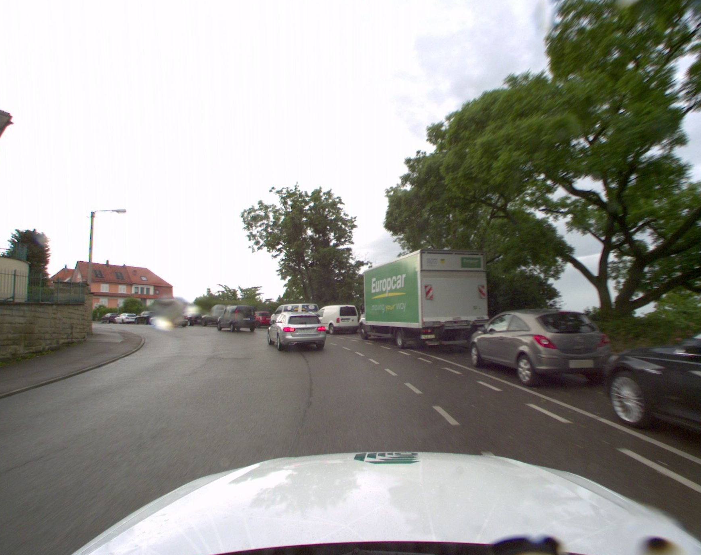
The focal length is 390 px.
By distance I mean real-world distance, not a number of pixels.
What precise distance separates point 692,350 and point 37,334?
57.5ft

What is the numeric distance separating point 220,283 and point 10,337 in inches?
1554

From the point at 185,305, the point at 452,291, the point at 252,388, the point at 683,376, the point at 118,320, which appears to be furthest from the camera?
the point at 118,320

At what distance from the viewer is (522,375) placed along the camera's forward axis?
24.3 ft

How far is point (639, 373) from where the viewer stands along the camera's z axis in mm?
4400

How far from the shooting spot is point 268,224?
39853 mm

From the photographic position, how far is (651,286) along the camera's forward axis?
13.0m

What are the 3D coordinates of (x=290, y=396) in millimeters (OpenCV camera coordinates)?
(-1053, 2132, 7001)

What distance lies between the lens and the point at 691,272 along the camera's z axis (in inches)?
466

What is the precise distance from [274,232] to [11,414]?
106ft

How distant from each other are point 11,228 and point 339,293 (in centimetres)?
2627

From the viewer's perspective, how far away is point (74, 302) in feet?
58.5

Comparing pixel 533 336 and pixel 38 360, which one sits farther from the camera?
pixel 38 360

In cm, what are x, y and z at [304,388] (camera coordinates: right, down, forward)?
(-87, 217, 763)

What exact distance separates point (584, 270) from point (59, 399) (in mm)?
16559

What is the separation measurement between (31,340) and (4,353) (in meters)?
1.57

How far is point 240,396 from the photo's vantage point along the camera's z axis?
7.27 m

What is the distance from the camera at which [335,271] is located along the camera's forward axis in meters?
33.5

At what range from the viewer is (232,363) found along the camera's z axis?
11.9 metres

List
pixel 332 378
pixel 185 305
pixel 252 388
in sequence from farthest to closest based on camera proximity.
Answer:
pixel 185 305
pixel 332 378
pixel 252 388

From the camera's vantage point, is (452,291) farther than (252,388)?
Yes

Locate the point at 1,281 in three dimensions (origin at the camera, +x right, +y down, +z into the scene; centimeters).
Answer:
(-1833, 27, 2218)

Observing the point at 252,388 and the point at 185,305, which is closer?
the point at 252,388
